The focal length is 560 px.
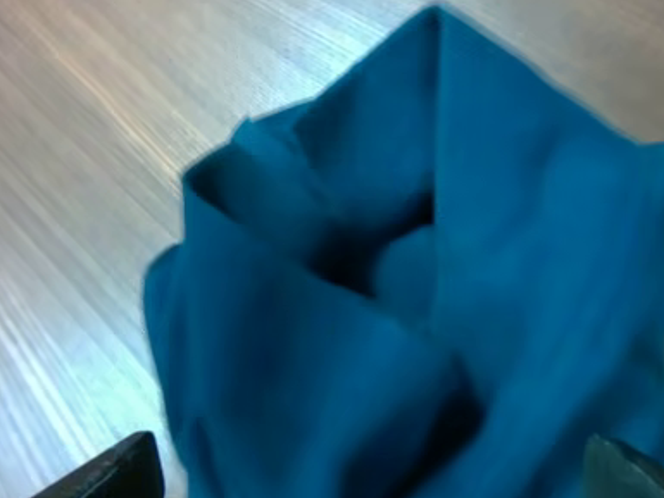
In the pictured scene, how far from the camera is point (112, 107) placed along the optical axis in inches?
14.62

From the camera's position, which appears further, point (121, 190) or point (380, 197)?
point (121, 190)

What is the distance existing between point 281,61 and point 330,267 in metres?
0.164

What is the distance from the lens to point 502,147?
191 mm

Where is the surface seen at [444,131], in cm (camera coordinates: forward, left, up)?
(19.7, -4.0, 4.2)

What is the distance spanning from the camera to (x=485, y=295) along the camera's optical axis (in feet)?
0.620

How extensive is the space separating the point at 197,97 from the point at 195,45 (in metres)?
0.036

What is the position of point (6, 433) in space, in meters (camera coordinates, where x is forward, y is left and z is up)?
(0.349, 0.193, -0.110)

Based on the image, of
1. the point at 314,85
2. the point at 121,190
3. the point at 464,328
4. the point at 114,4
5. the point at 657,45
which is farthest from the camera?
the point at 114,4

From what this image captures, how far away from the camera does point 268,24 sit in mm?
333

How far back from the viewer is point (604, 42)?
24.8cm

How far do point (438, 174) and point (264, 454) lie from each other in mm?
111

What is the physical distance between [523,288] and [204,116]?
0.746ft

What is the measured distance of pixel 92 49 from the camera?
0.392 m

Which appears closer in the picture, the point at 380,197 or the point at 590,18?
the point at 380,197

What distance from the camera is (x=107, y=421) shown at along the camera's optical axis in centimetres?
32.0

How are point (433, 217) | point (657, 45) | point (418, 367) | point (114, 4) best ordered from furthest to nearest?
point (114, 4) → point (657, 45) → point (433, 217) → point (418, 367)

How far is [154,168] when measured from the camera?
0.345 metres

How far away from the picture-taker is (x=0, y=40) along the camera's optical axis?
1.427 ft

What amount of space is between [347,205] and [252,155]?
39 millimetres

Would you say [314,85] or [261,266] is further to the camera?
[314,85]

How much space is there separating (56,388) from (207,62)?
0.212 metres

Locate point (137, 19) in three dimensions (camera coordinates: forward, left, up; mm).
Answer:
(380, 126, 150)
